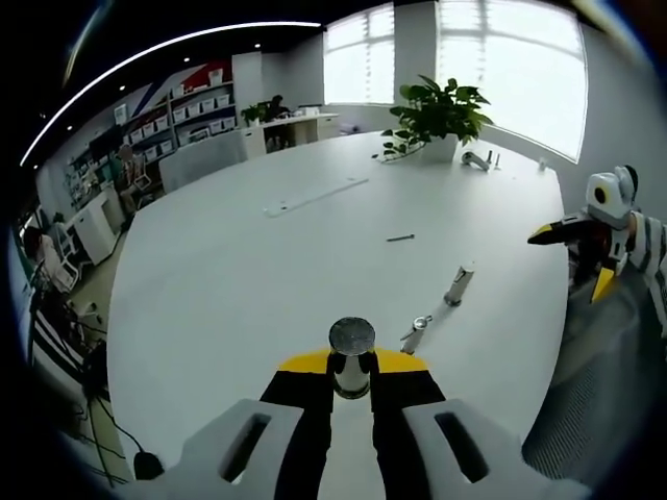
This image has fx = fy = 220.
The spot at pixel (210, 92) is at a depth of 118.1 inches.
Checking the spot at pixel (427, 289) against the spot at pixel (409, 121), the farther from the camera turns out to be the spot at pixel (409, 121).
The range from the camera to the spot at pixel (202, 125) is 129.5 inches.
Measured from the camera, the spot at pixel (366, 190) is 21.5 inches away.
